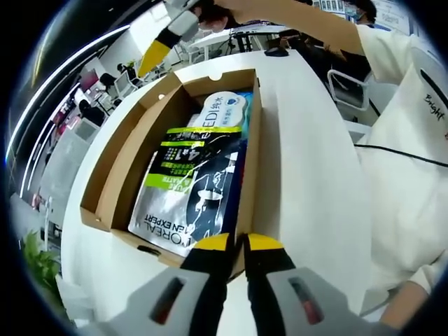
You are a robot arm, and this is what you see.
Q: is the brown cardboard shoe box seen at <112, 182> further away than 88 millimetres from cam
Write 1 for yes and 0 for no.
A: 1
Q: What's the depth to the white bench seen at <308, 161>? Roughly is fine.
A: Approx. 205 millimetres
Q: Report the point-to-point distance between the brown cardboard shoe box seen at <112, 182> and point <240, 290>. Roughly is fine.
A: Approx. 253 millimetres
